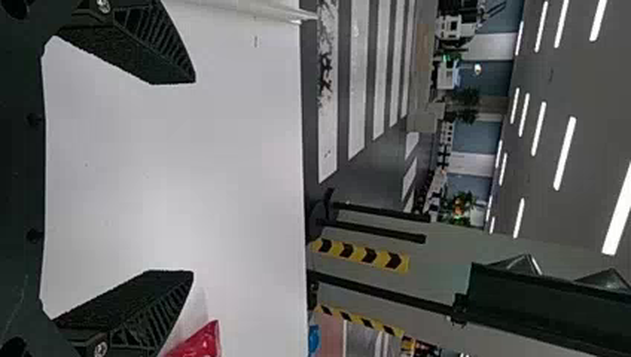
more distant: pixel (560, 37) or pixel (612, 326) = pixel (560, 37)
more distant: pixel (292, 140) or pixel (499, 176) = pixel (499, 176)
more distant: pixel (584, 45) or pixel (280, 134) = pixel (584, 45)
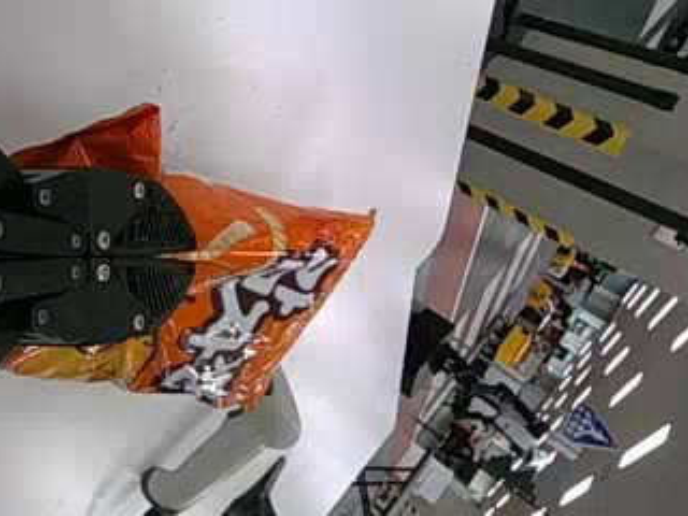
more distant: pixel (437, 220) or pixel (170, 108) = pixel (437, 220)
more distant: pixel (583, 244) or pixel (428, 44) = pixel (583, 244)
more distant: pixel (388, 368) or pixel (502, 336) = pixel (502, 336)
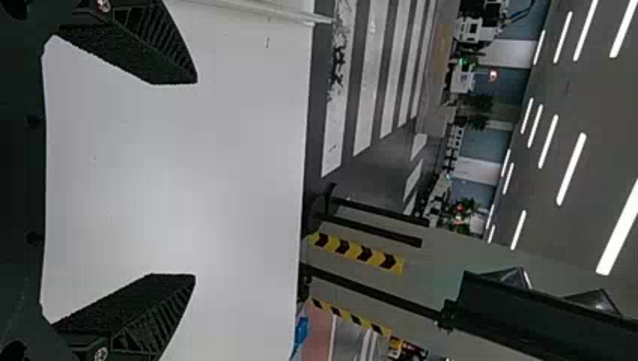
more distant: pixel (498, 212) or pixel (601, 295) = pixel (498, 212)
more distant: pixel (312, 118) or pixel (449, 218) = pixel (449, 218)
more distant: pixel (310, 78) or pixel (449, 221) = pixel (449, 221)
